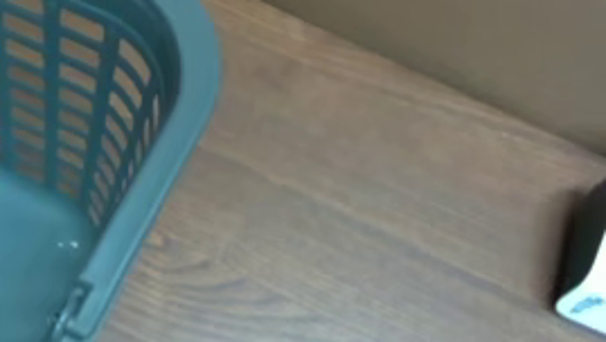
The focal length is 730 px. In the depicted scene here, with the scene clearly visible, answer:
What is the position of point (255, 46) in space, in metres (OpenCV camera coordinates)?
(-0.046, -0.114, 0.678)

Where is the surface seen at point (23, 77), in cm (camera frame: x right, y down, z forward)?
(-16.6, -5.6, 41.5)

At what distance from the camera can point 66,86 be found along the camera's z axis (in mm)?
395

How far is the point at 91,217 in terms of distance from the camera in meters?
0.53

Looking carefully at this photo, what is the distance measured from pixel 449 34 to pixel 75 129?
1.193ft

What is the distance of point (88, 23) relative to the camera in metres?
0.39

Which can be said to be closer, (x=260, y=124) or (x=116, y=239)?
(x=116, y=239)

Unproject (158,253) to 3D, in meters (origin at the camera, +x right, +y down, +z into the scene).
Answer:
(-0.114, 0.065, 0.567)

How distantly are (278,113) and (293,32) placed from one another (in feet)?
0.30

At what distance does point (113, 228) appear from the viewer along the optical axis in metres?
0.28

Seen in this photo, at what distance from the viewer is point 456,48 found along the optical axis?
2.235 feet

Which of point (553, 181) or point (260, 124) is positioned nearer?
point (260, 124)

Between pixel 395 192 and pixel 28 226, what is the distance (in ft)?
1.01

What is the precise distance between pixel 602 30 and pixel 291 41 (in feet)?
0.81

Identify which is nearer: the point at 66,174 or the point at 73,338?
the point at 73,338

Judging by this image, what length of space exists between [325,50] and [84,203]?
0.28 meters

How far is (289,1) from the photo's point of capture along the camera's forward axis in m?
0.70

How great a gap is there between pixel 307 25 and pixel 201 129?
41.6 cm

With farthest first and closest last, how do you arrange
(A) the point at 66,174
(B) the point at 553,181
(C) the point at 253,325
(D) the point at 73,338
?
(B) the point at 553,181
(C) the point at 253,325
(A) the point at 66,174
(D) the point at 73,338

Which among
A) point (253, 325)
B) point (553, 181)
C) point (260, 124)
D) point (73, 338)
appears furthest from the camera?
point (553, 181)

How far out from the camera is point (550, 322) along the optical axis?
633 millimetres

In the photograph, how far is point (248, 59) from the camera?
26.33 inches

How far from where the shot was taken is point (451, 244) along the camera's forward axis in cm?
64.1
